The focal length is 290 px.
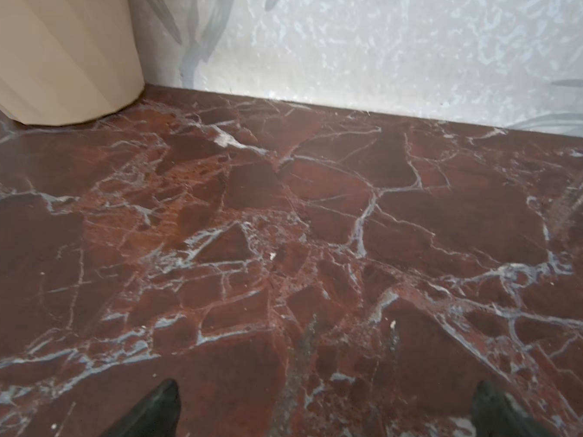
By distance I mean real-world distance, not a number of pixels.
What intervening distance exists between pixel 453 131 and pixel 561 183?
0.128 meters

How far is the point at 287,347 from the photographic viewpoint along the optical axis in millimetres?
189

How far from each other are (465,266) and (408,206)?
71 mm

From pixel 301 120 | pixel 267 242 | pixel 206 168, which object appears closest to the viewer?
pixel 267 242

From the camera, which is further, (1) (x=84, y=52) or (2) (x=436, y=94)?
(2) (x=436, y=94)

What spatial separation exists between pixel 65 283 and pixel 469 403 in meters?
0.282

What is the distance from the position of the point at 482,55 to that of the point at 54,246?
0.478 meters

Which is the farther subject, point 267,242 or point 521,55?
point 521,55

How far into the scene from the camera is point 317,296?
0.212m

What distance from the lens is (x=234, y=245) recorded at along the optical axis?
0.807 feet

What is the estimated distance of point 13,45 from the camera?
11.71 inches

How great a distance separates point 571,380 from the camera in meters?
0.164

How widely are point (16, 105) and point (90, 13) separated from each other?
0.123m

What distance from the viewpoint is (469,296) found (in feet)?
0.672

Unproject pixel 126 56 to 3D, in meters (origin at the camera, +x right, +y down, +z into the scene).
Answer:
(-0.191, -0.177, 0.372)

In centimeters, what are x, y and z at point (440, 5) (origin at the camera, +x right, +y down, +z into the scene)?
(17.2, -23.0, 32.5)

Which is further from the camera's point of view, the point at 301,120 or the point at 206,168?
the point at 301,120

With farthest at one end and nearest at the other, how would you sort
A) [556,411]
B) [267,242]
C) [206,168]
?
[206,168] > [267,242] > [556,411]

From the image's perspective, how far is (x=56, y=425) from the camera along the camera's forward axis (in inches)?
6.69

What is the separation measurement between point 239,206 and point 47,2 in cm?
23.6

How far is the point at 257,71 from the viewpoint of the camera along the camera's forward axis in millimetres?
429

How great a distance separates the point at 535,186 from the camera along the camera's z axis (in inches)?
11.07

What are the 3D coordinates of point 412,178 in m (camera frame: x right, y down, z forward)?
(0.128, -0.039, 0.295)
